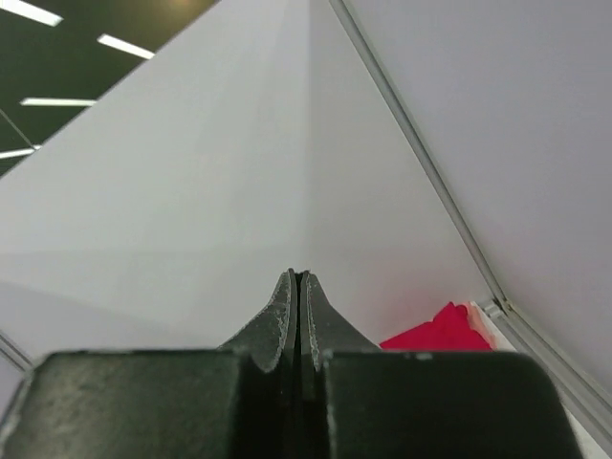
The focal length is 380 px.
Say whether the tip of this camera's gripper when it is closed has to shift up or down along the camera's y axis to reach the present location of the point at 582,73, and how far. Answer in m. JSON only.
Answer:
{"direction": "up", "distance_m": 0.157}

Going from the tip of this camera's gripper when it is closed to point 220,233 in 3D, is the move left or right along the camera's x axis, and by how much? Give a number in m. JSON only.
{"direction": "left", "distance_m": 0.204}

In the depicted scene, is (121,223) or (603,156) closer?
(603,156)

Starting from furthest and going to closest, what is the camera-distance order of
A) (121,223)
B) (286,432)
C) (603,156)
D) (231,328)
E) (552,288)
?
(231,328)
(121,223)
(552,288)
(603,156)
(286,432)

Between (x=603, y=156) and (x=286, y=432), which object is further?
(x=603, y=156)

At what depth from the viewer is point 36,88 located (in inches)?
96.44

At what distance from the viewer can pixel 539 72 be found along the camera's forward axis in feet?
1.206

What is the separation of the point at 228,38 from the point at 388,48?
1.083 feet

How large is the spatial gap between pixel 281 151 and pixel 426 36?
403mm

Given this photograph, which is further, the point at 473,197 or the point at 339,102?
the point at 339,102

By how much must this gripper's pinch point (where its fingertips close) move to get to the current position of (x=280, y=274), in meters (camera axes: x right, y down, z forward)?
(-0.058, 0.093, 0.808)

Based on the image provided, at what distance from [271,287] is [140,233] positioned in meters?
0.351

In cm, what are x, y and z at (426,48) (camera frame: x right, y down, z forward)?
(18.6, -27.6, 56.1)

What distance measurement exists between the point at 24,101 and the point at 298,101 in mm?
2519

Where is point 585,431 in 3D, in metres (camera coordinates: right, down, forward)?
(0.453, 0.324, 0.596)

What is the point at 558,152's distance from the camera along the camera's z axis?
0.406m

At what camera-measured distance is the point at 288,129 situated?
84.0 cm

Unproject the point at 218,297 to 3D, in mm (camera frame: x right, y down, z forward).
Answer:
(-224, 176, 978)

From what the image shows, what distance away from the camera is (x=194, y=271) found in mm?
951

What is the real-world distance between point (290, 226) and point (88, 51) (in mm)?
2477

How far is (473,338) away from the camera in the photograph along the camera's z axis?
811mm

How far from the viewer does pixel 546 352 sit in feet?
2.493

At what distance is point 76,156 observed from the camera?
84.8 cm

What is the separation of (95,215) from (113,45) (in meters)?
2.276

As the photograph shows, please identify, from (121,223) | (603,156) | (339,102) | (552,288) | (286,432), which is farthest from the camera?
(121,223)

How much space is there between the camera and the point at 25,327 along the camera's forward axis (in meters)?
1.001

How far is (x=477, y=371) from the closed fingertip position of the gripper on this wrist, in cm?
11.8
